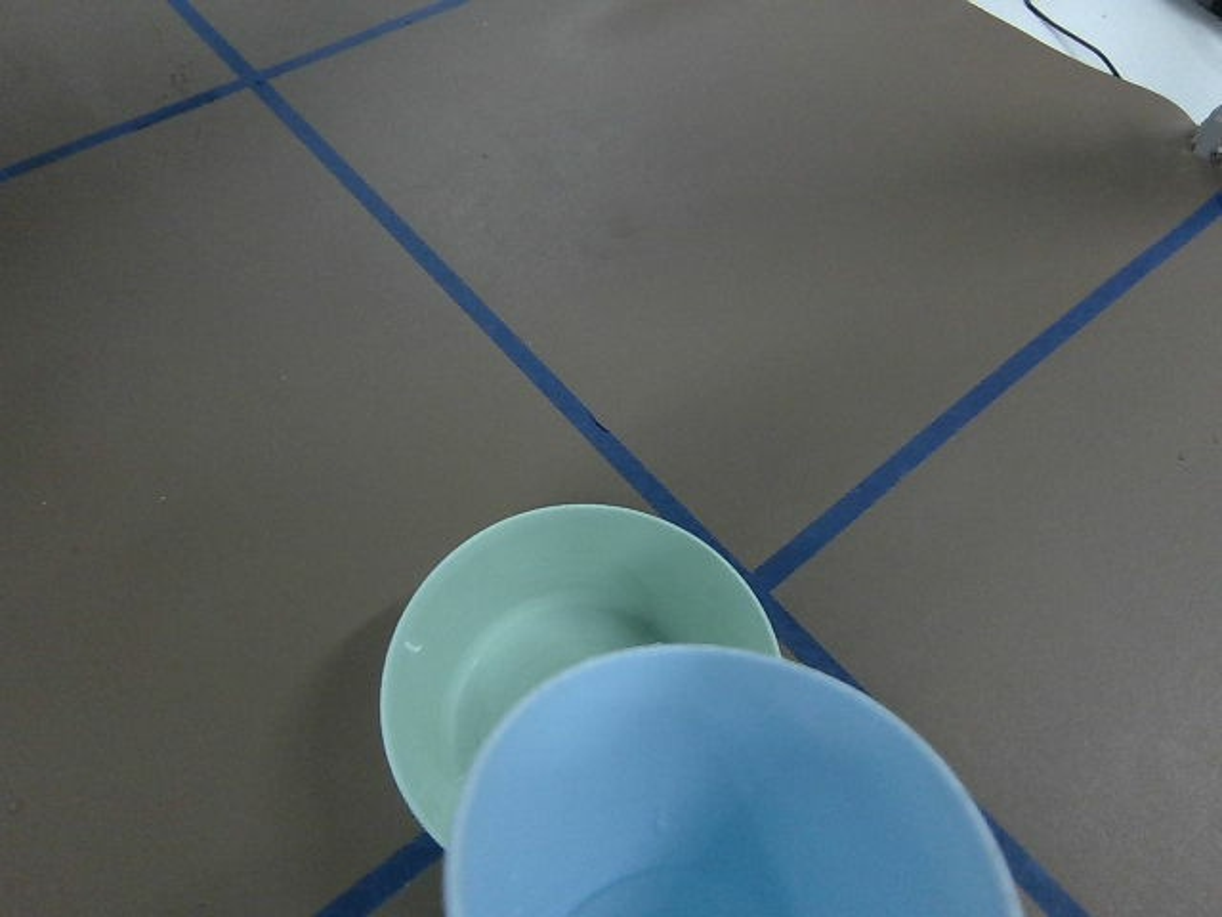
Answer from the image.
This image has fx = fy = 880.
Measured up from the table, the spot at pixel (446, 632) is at 23 millimetres.
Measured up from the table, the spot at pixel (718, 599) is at 32 millimetres.
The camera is 293 millimetres above the table.
